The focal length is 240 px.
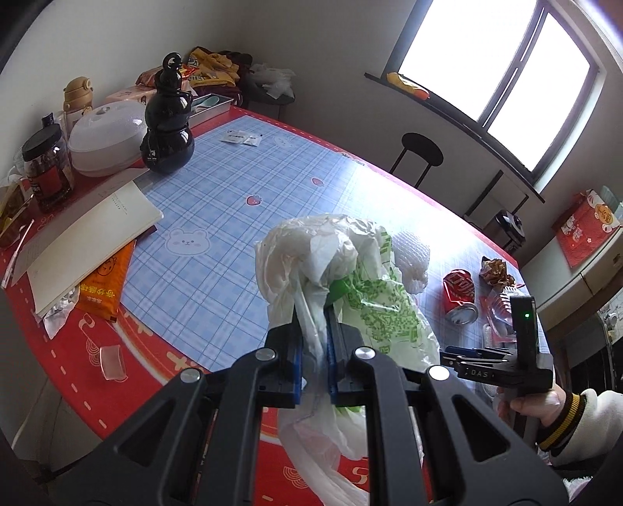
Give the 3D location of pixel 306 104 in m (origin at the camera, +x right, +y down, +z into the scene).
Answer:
(-0.030, -0.842, 1.211)

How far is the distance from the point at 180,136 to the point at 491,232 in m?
1.642

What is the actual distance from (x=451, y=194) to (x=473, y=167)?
25.4 cm

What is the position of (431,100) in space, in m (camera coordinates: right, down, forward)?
(0.721, -0.901, 1.112)

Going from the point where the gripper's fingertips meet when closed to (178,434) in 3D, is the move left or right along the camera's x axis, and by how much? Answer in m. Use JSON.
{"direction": "left", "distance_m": 0.033}

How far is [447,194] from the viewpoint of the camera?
142.7 cm

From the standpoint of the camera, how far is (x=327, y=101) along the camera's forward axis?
1180 mm

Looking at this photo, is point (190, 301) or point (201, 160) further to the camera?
point (201, 160)

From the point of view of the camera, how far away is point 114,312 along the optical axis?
214 mm

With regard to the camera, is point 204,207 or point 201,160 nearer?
point 204,207

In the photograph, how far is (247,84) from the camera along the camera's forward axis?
2.931ft

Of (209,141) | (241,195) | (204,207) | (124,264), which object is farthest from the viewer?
(209,141)

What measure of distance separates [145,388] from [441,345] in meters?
0.433

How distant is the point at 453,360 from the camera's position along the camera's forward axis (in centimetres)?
24.4

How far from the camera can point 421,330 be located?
0.144 m

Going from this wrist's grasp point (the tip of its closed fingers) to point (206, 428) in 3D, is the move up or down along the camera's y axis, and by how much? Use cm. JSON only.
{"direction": "down", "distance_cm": 2.2}

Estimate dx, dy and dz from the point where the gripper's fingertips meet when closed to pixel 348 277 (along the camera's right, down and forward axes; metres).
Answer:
(0.020, -0.019, 0.001)

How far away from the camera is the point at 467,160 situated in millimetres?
1213

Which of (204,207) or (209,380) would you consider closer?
(209,380)

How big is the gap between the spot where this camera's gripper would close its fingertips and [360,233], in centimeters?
5.3

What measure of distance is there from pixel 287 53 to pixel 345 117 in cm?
52.1

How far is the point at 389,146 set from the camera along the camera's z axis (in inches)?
51.32

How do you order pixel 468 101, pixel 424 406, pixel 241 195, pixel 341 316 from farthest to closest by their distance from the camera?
pixel 468 101
pixel 241 195
pixel 341 316
pixel 424 406

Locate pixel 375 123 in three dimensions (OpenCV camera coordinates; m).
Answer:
(0.369, -0.730, 1.214)

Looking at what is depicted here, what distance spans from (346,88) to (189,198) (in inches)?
45.51

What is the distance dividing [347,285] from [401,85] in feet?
4.400

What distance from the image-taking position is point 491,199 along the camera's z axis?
4.391ft
